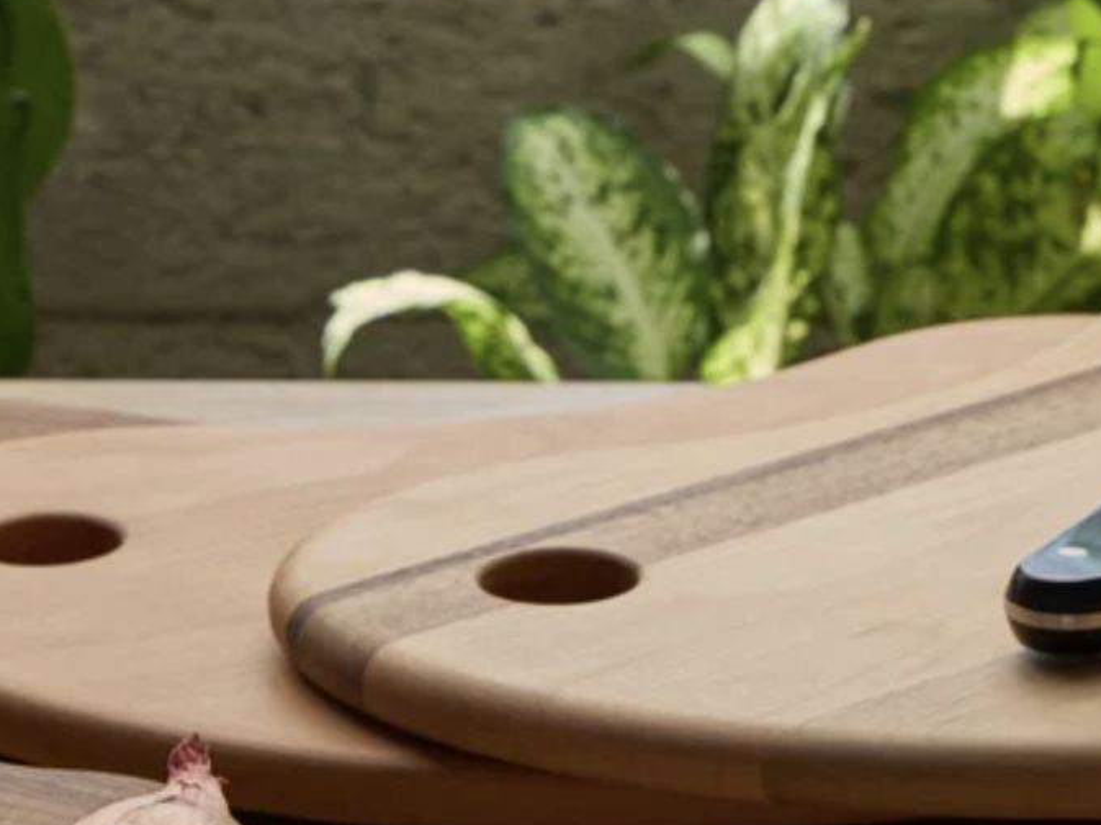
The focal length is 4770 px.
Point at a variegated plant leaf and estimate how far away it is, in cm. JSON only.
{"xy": [794, 226], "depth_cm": 202.2}
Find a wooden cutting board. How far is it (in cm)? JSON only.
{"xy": [218, 568], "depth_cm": 128.4}
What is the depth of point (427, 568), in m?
1.246
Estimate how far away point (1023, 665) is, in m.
1.188
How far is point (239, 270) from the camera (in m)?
2.386
